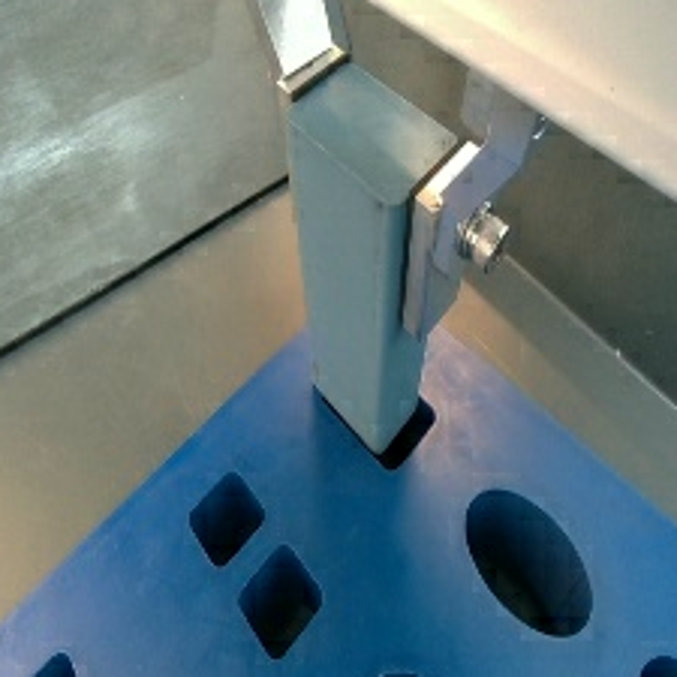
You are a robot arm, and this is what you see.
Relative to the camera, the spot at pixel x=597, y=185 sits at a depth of 0.248 m.
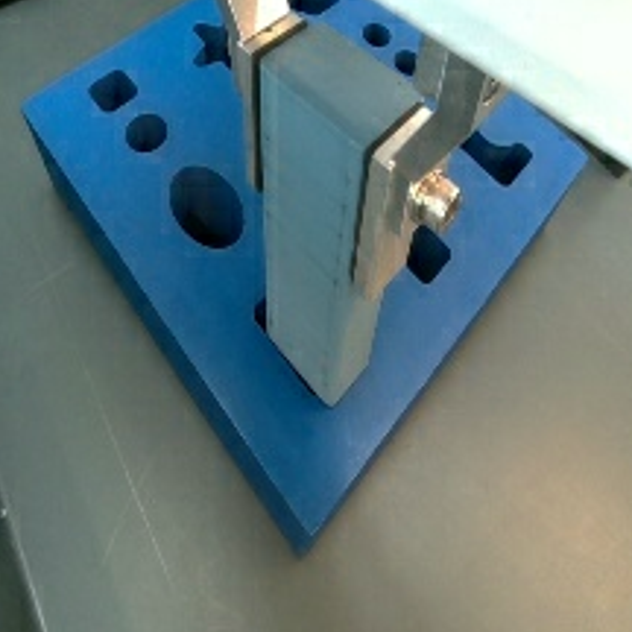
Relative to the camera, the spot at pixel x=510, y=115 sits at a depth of 0.271 m.
